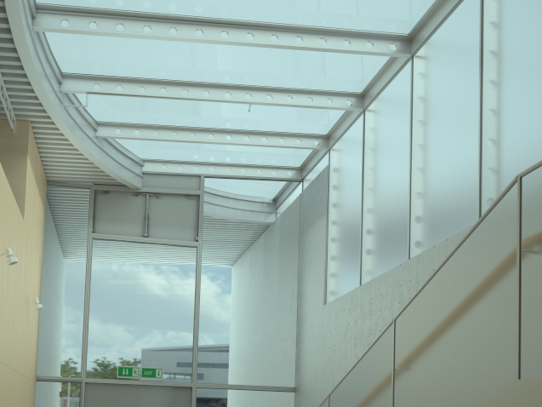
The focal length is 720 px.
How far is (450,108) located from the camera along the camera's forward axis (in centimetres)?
835

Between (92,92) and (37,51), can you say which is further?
(92,92)

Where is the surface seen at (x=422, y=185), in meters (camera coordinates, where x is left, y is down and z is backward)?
(-1.78, -0.19, -8.80)

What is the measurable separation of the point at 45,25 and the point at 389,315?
5.24 meters

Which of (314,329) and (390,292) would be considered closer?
(390,292)

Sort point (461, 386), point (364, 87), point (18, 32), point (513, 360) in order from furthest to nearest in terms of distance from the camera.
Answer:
1. point (364, 87)
2. point (18, 32)
3. point (461, 386)
4. point (513, 360)

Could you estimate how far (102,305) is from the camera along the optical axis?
12918mm

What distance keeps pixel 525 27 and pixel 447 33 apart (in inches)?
67.0

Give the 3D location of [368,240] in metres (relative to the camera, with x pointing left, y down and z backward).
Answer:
(-1.38, 0.53, -10.38)

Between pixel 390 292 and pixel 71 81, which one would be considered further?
pixel 71 81

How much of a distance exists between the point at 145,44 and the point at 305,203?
5195 mm

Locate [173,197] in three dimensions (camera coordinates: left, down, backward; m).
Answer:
(1.82, -0.08, -13.84)

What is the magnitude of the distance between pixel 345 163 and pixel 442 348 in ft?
25.7

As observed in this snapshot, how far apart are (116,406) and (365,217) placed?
5.62m

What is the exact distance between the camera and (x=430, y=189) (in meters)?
8.56

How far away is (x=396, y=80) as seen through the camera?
1013 cm

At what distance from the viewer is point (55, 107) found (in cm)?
1007

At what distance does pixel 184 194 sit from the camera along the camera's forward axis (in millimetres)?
13882

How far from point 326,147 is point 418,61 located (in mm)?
3568

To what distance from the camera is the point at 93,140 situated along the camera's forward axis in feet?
39.0

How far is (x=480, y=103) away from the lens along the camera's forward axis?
767 centimetres

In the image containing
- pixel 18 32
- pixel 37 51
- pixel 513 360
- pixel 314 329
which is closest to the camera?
pixel 513 360

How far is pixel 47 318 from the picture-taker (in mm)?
12633
